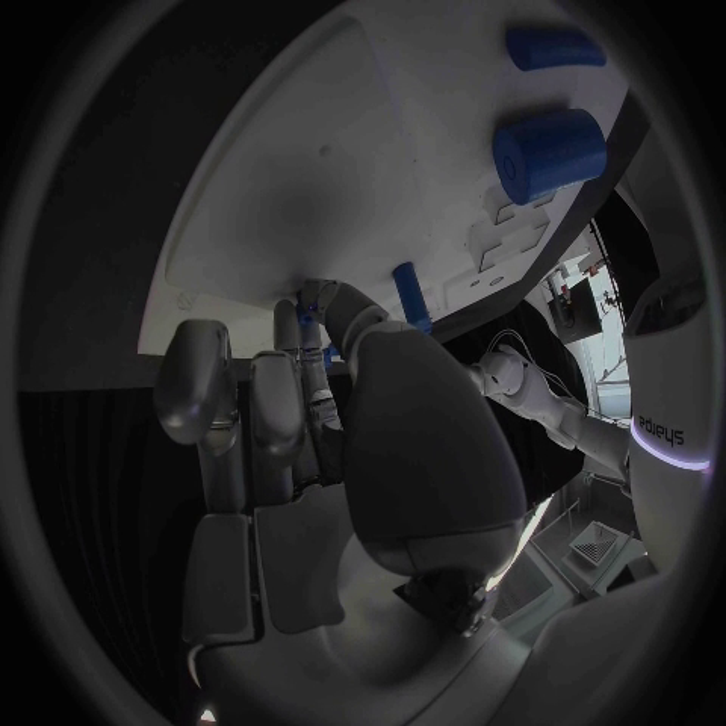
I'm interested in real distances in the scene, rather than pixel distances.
The vector from the spot at (253, 271) to the spot at (318, 253) has a length of 33 mm.
The camera sees the spot at (528, 260) at a depth of 226 mm.
Relative to the camera, the single peg @ (410, 295) sits at a depth of 131 mm.
The distance between the lens and the spot at (525, 233) is 122 mm.
In this photo, of the spot at (318, 253) and the spot at (207, 271), the one closer to the camera is the spot at (207, 271).
The camera is separated from the spot at (253, 271) by 88 mm.
